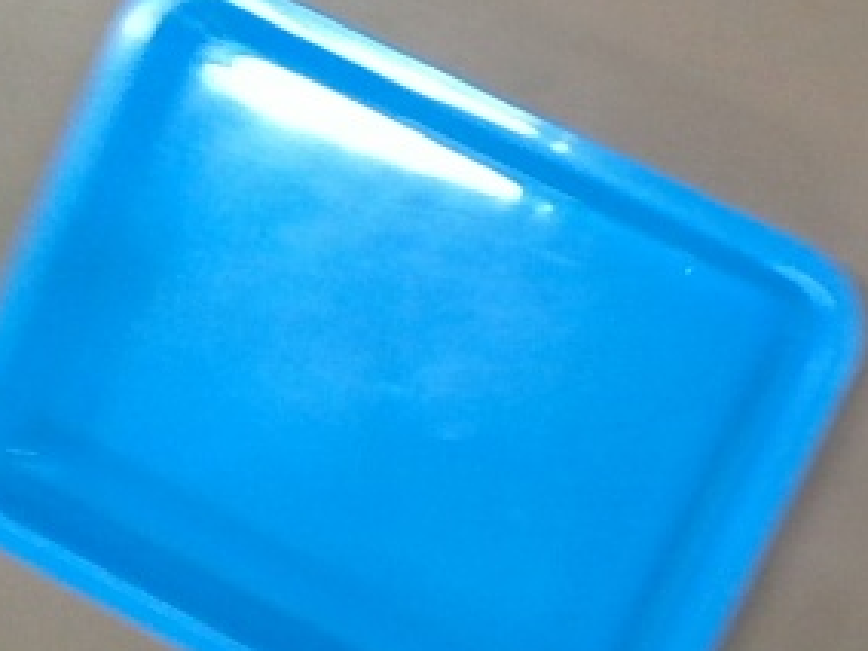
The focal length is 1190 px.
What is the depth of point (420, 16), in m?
0.509
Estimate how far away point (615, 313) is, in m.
0.502
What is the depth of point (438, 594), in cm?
51.2
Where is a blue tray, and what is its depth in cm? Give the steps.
Position in the image: (414, 404)
Edges: (30, 220), (749, 580)
Apparent size = sqrt((749 - 30)**2 + (580 - 220)**2) = 804 px
Actual size ~ 33.6 cm
Distance = focal length * actual size / apparent size = 1190 * 33.6 / 804 = 49.7 cm
